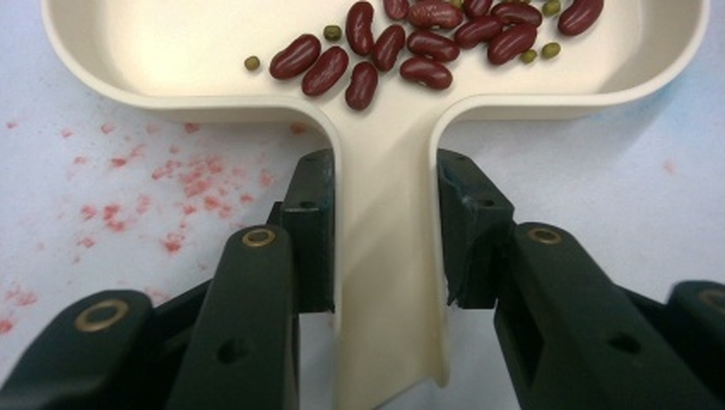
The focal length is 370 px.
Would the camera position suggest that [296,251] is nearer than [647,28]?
Yes

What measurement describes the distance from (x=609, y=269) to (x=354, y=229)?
0.076 meters

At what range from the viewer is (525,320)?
2.45 inches

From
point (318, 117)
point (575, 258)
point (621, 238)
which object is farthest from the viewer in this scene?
point (621, 238)

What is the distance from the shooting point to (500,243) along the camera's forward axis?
70 mm

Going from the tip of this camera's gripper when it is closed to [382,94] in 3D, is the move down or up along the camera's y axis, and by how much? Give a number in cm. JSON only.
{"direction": "up", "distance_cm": 2.6}

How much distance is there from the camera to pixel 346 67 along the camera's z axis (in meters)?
0.103

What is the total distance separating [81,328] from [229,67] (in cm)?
8.5

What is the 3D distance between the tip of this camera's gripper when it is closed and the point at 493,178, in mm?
35

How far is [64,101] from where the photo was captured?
0.117 m

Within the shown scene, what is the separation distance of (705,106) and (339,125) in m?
0.113

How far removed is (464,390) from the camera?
104 mm

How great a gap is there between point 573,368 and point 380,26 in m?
0.097

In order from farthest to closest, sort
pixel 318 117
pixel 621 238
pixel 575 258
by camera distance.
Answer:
pixel 621 238 > pixel 318 117 > pixel 575 258

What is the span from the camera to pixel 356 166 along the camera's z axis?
0.101 metres

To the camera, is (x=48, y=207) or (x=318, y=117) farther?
(x=48, y=207)

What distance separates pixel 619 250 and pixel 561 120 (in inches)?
1.67

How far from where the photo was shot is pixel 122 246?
111 mm

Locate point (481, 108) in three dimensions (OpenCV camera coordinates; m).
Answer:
(0.030, -0.024, 0.092)

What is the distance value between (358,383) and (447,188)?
0.053m

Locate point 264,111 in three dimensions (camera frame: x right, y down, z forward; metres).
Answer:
(-0.024, -0.023, 0.090)

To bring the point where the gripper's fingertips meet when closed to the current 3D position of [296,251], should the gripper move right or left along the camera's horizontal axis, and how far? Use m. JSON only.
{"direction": "left", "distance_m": 0.017}

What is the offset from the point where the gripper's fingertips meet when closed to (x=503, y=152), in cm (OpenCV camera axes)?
(3.8, -1.1, 0.5)

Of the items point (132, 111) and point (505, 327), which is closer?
point (505, 327)

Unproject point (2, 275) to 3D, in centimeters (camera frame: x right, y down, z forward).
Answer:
(-10.8, 2.1, 11.1)

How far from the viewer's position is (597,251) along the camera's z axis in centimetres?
10.9

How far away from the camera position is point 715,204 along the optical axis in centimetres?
11.0
